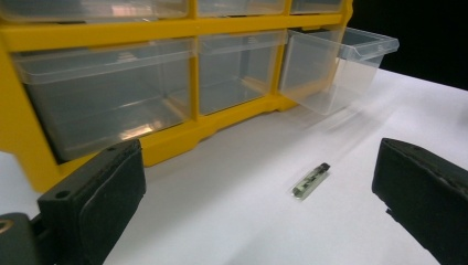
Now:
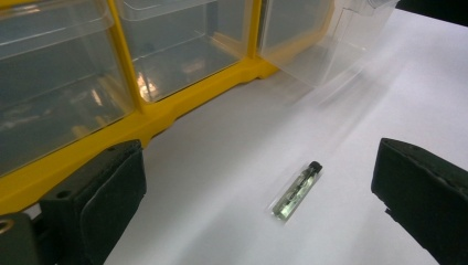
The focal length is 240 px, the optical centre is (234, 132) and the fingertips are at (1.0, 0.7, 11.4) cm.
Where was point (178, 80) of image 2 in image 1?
[219, 103]
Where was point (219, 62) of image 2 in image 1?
[248, 95]
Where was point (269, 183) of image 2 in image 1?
[289, 176]
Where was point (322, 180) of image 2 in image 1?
[331, 177]
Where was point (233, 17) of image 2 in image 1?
[260, 65]
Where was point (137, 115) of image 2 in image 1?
[191, 122]
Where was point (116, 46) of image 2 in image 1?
[189, 72]
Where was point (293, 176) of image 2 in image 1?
[308, 172]
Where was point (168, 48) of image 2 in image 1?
[211, 84]
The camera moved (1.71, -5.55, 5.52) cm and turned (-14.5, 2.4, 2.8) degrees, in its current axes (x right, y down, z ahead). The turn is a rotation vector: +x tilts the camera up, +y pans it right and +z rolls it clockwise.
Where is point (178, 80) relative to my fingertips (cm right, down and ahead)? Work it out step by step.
Match in image 1: (219, 103)
Lens distortion: small
Corrected for the turn = (219, 103) rotated by (14.5, -2.4, -2.8) degrees = (204, 39)
Disparity in y = 39 - 80 = -41 px
Pixels from centre = 39 - 132 = -93 px
Depth = (focal length · move down - pixels from centre · move ahead) / disparity = (240 · (-5.55) - (-93) · 5.52) / (-41) = (-1332 - (-513.36)) / (-41) = -818.64 / (-41) = 20.0 cm
Right of the camera = (x - centre x) · depth / focal length = (178 - 234) · 20.0 / 240 = -4.7 cm
Down from the camera = (y - centre y) · depth / focal length = (80 - 132) · 20.0 / 240 = -4.3 cm
From the fingertips = (right, down, depth) - fingertips = (-4.7, -4.3, 20.0) - (1.0, 0.7, 11.4) = (-5.7, -5.0, 8.6) cm
Between the fingers? no
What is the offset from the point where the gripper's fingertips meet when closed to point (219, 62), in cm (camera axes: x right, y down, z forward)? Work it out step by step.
Match in image 1: (248, 95)
Lens distortion: small
Corrected for the turn = (248, 95) rotated by (14.5, -2.4, -2.8) degrees = (235, 28)
Disparity in y = 28 - 62 = -34 px
Pixels from centre = 28 - 132 = -104 px
Depth = (focal length · move down - pixels from centre · move ahead) / disparity = (240 · (-5.55) - (-104) · 5.52) / (-34) = (-1332 - (-574.08)) / (-34) = -757.92 / (-34) = 22.3 cm
Right of the camera = (x - centre x) · depth / focal length = (219 - 234) · 22.3 / 240 = -1.4 cm
Down from the camera = (y - centre y) · depth / focal length = (62 - 132) · 22.3 / 240 = -6.5 cm
From the fingertips = (right, down, depth) - fingertips = (-1.4, -6.5, 22.3) - (1.0, 0.7, 11.4) = (-2.4, -7.2, 10.9) cm
Between the fingers? no
